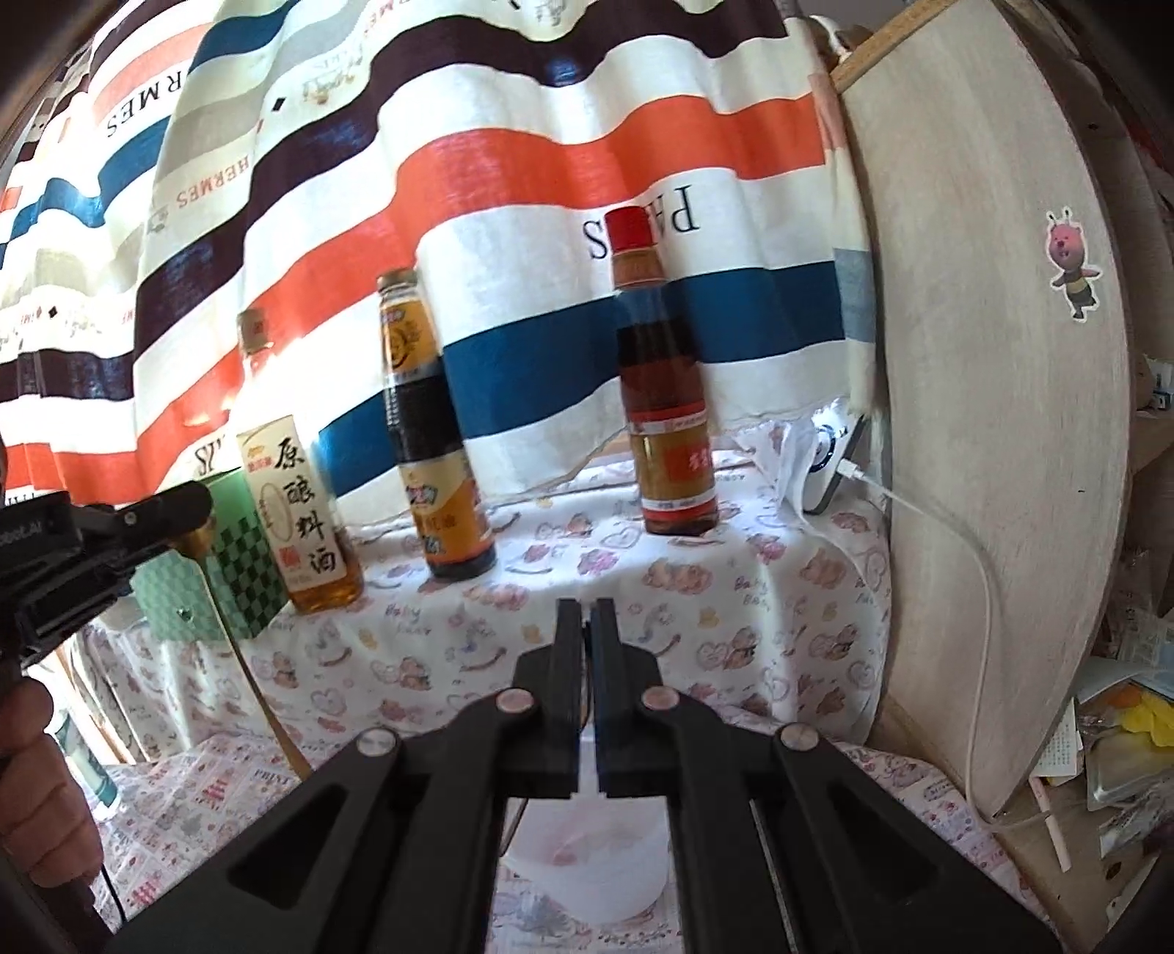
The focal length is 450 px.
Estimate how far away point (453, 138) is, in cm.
21.0
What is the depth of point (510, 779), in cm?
6.5
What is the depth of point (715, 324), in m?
0.285
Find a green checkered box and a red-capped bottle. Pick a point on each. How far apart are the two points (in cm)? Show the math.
Green checkered box: pixel (246, 581), depth ≈ 29.4 cm
Red-capped bottle: pixel (662, 392), depth ≈ 31.3 cm
Offset in the image plane ≈ 36.9 cm
Depth offset = 31.3 - 29.4 = 1.9 cm
Distance = √(offset in the image plane² + depth offset²) = √(36.9² + 1.9²) = 36.9 cm
